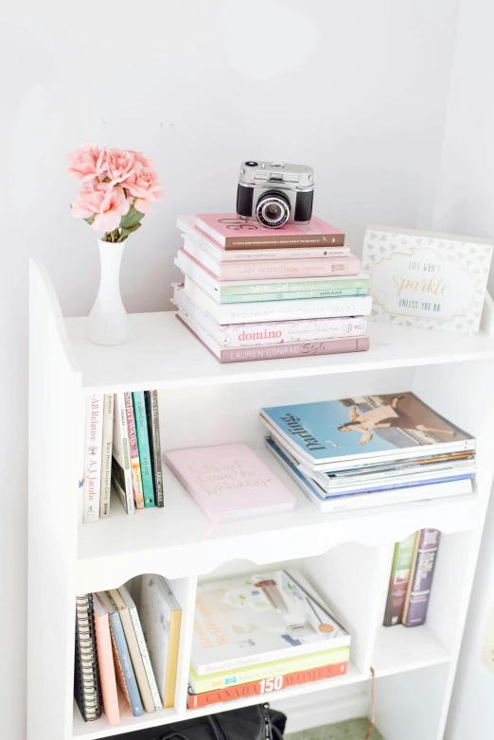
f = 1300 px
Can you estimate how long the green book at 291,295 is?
0.7 ft
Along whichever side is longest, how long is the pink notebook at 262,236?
0.7 ft
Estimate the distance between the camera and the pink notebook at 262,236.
6.3 ft
